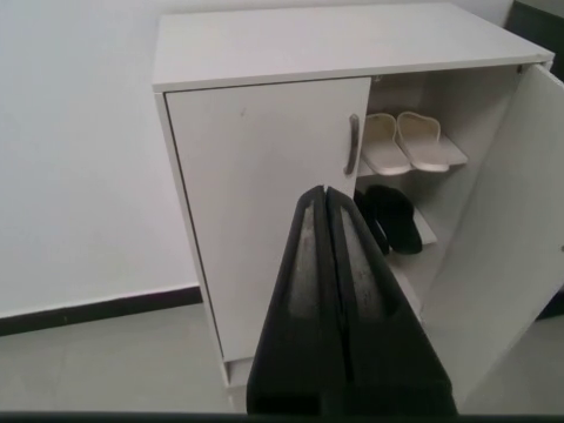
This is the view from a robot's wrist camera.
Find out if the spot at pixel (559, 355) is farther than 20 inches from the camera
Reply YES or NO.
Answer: YES
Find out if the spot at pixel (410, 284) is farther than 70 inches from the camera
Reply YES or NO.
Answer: NO
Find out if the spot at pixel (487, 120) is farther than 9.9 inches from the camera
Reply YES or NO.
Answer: YES
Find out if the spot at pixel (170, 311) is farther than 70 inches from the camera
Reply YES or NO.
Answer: NO
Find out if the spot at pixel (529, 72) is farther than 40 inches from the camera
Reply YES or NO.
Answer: NO
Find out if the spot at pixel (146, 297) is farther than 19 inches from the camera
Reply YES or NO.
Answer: YES
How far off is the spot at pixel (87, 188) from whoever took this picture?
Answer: About 31 inches.
